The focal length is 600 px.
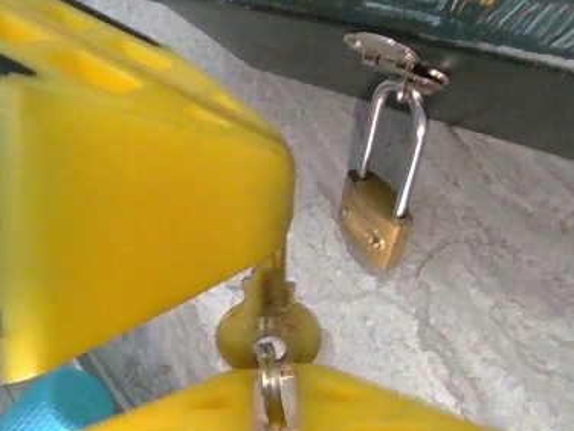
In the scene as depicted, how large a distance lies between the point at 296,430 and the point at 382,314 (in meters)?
0.157

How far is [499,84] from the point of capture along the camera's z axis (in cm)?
15.3

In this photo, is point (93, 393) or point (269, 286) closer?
point (269, 286)

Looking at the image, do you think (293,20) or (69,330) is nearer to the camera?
(69,330)

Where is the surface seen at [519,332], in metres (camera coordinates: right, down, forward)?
(0.076, 0.038, 0.201)

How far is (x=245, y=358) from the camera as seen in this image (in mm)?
98

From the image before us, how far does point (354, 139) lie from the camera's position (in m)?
0.248

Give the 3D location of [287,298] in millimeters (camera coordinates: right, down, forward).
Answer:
(0, 14, 103)

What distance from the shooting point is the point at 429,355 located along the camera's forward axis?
8.44 inches

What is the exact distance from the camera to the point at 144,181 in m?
0.066

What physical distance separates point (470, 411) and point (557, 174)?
3.33 inches

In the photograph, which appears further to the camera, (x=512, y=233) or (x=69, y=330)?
(x=512, y=233)

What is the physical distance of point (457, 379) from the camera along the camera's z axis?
0.208 m

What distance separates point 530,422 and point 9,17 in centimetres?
18.8

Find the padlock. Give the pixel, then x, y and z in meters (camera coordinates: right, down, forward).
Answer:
[377,216], at (0.031, 0.000, 0.209)

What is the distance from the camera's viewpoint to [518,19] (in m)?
0.133

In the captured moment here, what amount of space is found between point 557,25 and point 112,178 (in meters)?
0.108

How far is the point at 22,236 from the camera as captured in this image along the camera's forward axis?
0.060 m
